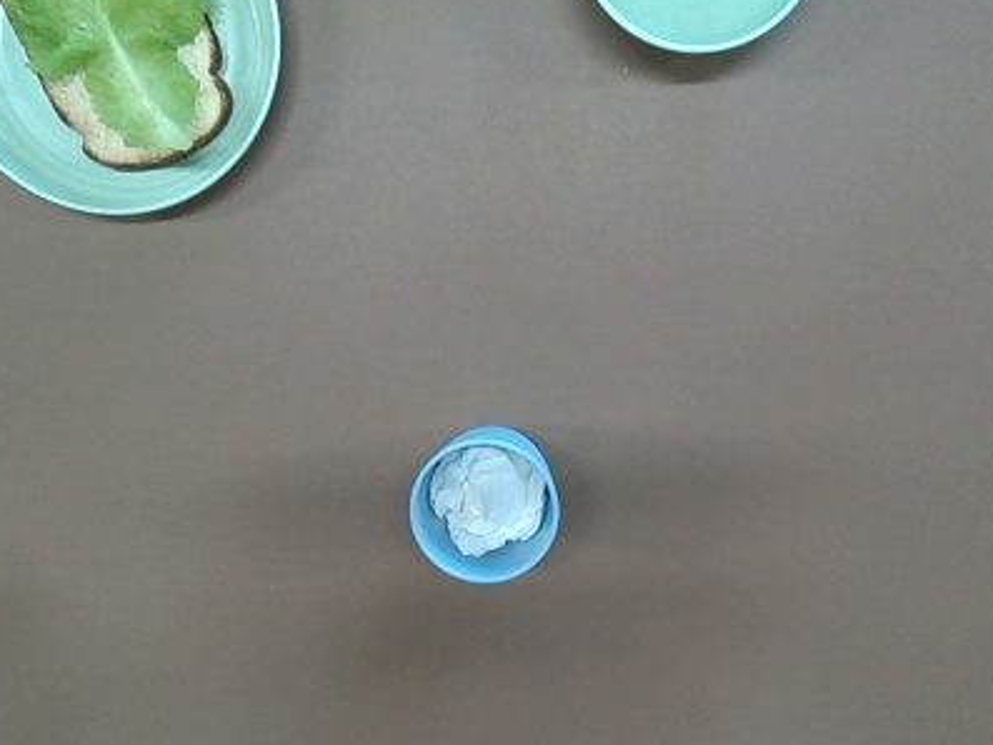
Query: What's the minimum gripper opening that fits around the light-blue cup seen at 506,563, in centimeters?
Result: ~8.6 cm.
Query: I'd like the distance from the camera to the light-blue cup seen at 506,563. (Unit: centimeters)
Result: ~54.9 cm.
